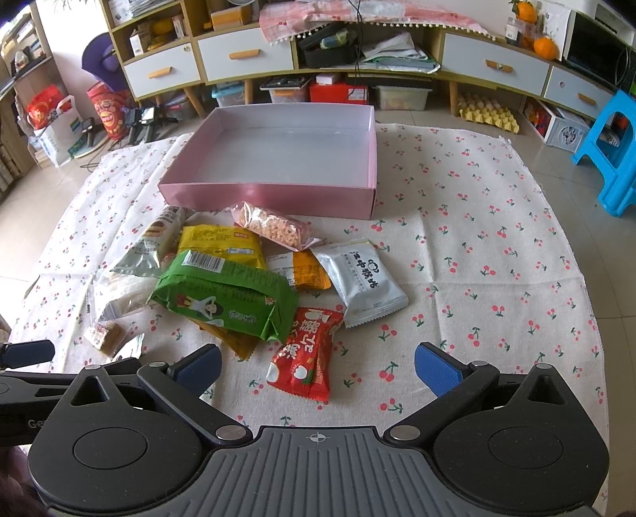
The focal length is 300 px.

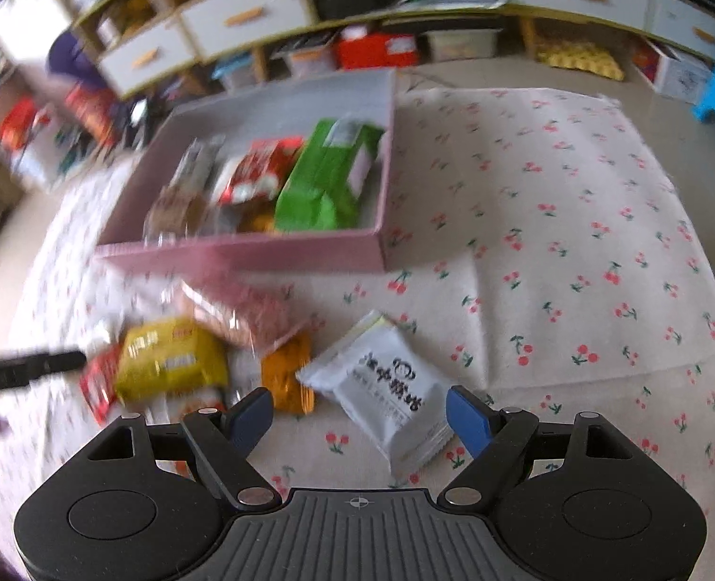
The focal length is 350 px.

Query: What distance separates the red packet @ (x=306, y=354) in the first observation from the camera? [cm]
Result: 21.3 cm
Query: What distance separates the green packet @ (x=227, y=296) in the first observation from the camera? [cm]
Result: 19.7 cm
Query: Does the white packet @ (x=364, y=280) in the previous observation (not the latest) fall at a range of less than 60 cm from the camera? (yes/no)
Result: yes
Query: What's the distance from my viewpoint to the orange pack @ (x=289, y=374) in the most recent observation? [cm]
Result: 19.6 cm
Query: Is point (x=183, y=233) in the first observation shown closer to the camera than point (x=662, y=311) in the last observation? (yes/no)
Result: no
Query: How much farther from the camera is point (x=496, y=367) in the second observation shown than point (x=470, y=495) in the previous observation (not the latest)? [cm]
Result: 14.8 cm
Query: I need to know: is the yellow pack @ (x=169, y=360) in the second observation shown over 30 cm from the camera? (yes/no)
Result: no
